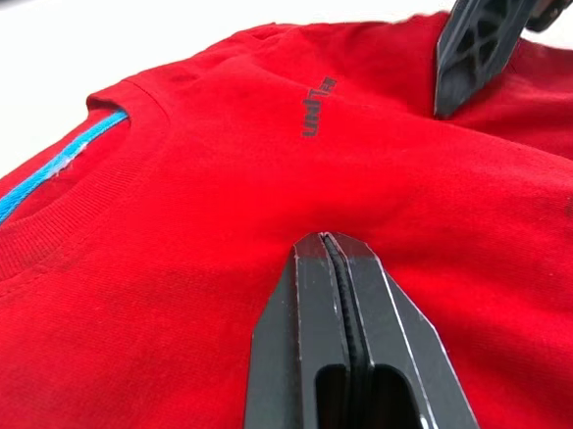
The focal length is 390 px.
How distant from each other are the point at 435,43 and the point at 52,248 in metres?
0.164

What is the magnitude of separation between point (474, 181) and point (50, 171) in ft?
0.455

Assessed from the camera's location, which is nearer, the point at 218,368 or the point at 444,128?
the point at 218,368

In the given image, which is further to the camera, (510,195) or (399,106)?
(399,106)

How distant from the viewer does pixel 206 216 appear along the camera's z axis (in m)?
0.109

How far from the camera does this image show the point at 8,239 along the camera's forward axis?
0.364 feet

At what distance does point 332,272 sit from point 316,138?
0.070 m

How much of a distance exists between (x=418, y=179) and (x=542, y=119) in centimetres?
6.8

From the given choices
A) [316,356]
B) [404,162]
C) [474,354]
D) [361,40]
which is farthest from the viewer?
[361,40]

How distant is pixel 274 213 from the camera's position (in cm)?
10.8

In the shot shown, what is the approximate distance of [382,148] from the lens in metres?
0.123

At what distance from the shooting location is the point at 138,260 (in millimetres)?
100

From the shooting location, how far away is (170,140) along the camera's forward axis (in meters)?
0.138

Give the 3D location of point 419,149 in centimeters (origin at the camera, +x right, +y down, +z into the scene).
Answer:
(4.1, -2.0, 11.9)

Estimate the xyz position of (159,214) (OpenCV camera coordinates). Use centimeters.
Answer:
(-3.7, 0.0, 11.2)

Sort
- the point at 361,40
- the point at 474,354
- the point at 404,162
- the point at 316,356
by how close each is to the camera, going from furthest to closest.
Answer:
the point at 361,40, the point at 404,162, the point at 474,354, the point at 316,356

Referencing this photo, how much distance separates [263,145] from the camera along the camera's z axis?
0.432ft

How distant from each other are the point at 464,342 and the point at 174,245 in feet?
0.241

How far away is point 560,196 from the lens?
0.100 meters

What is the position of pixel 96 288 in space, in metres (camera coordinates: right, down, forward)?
(-0.048, 0.019, 0.096)

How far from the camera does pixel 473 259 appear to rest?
94 mm

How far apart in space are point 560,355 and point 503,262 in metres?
0.024

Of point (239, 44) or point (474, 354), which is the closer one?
point (474, 354)
